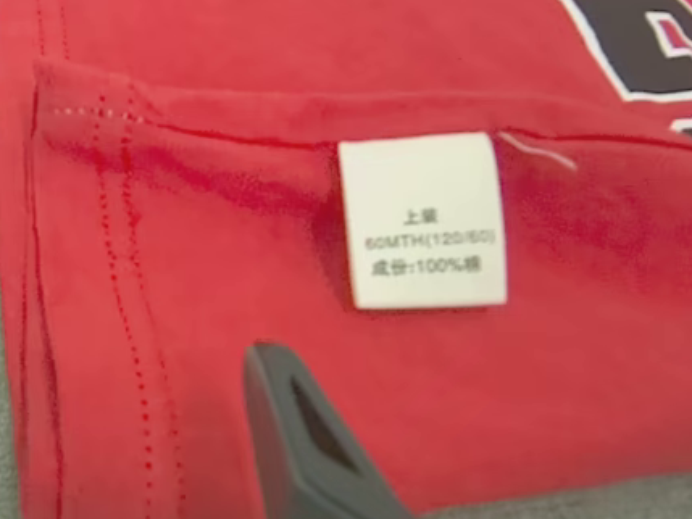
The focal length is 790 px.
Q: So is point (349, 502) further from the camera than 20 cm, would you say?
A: No
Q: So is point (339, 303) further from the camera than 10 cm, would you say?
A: Yes
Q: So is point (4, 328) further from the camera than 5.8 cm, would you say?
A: Yes
